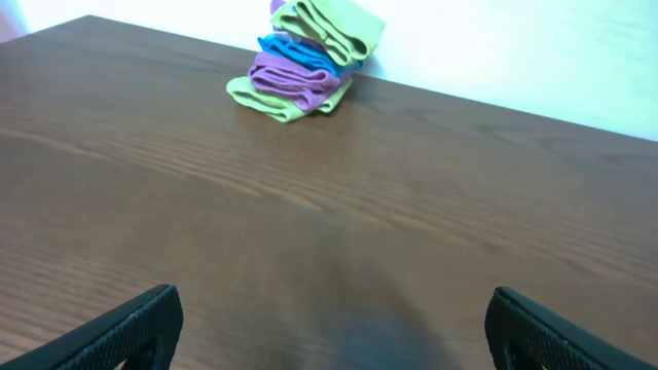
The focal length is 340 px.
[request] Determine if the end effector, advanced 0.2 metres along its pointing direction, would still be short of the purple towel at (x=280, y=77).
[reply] yep
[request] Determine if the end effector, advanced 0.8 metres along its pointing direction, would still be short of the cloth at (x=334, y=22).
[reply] nope
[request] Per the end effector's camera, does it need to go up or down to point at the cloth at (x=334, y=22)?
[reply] up
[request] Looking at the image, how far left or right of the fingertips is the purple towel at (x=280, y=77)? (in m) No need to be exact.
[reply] left by 0.07 metres
